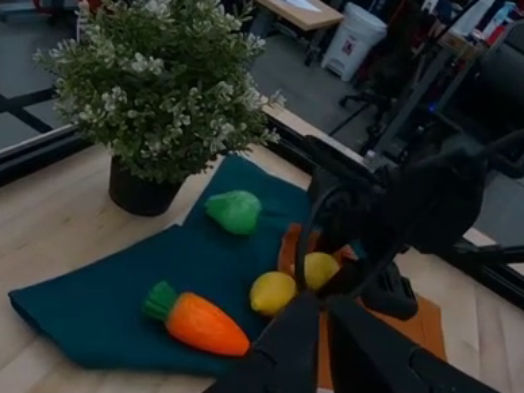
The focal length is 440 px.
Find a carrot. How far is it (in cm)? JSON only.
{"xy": [201, 323], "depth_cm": 34.4}
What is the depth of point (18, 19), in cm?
260.3
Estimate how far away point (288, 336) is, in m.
0.079
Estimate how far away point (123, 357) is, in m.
0.316
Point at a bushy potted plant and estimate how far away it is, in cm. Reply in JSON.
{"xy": [165, 88], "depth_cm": 33.3}
